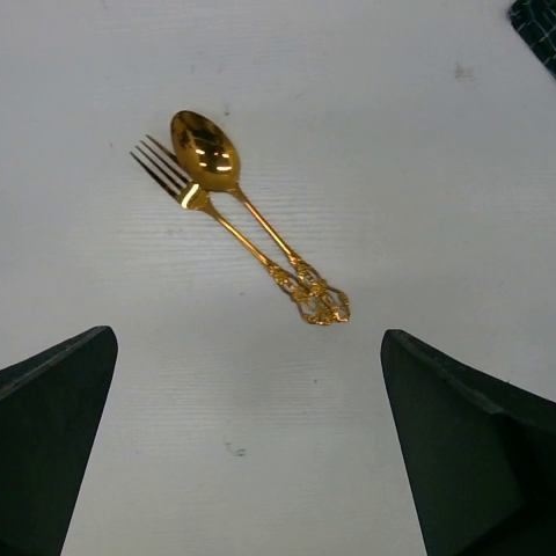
Relative to the gripper, how far over to the left or right is the gold spoon? Write numbers in words.
=> four centimetres left
How much further along its pointing direction must the tool tip go to reach the level of the gold fork at pixel 181,188? Write numbers in words.
=> twenty centimetres
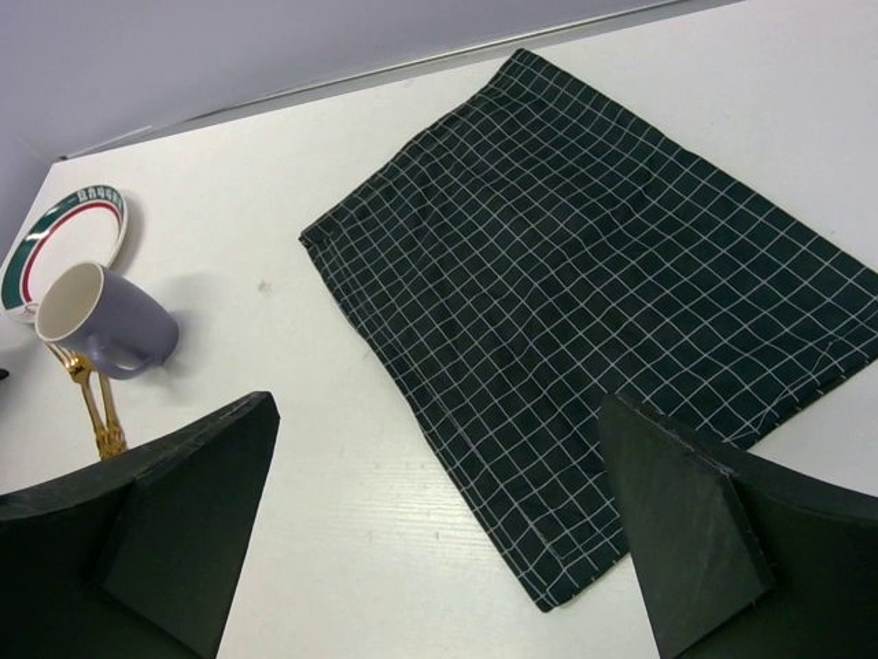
Relative to the gripper, how far over to the left or right is the cloth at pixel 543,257? Write numbers in words.
=> nine centimetres right
How much further along its pointing direction must the tool tip go to reach the level of the cloth? Write numbers in words.
=> twenty-four centimetres
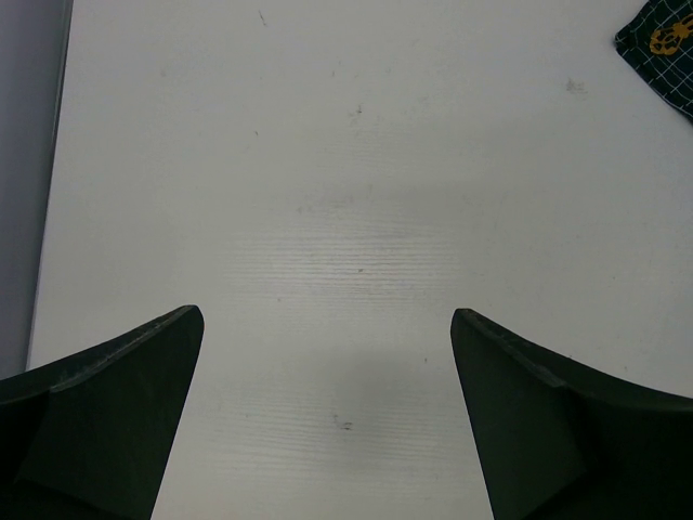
Relative to the gripper, how far over to the left or right is the dark green checked cloth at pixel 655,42? Write numbers in words.
=> twenty-eight centimetres right
How much further along its pointing direction must the tool tip go to reach the level of the dark green checked cloth? Write numbers in words.
=> thirty-one centimetres
